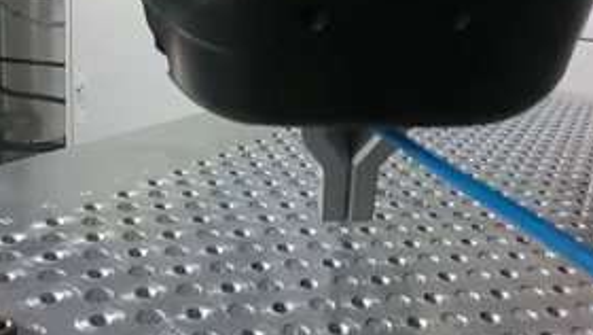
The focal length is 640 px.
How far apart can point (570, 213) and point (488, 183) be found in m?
0.048

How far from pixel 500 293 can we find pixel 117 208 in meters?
0.157

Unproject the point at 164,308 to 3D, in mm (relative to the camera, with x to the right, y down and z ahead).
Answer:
(-42, 44, 202)

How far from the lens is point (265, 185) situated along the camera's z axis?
317mm

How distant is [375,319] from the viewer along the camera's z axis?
0.695 ft

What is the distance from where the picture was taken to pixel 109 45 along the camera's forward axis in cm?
158.6

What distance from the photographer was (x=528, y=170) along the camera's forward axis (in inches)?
15.62

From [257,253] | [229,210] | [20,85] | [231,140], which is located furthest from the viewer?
[20,85]

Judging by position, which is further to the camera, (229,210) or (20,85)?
(20,85)

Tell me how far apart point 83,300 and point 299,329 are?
6.8 centimetres

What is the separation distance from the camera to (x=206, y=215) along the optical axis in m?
0.274

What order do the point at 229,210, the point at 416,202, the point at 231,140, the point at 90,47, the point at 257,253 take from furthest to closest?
the point at 90,47 → the point at 231,140 → the point at 416,202 → the point at 229,210 → the point at 257,253

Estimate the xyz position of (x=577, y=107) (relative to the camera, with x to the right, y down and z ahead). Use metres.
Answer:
(0.272, -0.059, 0.626)

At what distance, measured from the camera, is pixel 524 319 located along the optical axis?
0.736ft

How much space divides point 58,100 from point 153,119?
561 mm

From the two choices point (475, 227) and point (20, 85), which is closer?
point (475, 227)

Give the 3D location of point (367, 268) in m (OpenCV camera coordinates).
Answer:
(0.027, 0.038, 0.245)

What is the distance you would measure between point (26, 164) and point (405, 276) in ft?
0.602

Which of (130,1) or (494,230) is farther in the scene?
(130,1)

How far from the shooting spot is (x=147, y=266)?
0.743ft

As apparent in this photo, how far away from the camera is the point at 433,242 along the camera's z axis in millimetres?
280

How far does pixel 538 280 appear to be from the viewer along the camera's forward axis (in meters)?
0.253

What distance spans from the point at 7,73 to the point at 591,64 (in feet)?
5.622
